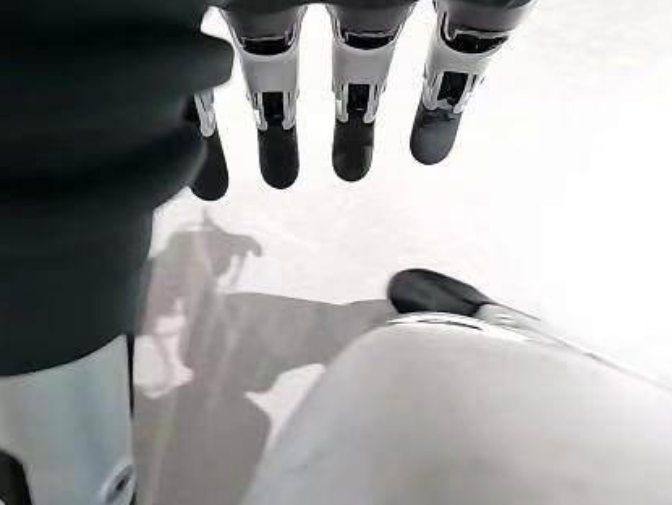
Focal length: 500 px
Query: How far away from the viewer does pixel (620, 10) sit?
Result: 23.4 inches
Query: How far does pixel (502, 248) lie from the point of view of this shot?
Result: 24.5 inches
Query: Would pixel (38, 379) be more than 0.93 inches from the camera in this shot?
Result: yes
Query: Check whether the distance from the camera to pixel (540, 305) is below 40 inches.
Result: yes
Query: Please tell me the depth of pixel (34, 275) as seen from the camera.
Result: 1.9 inches
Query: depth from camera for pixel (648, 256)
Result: 22.8 inches
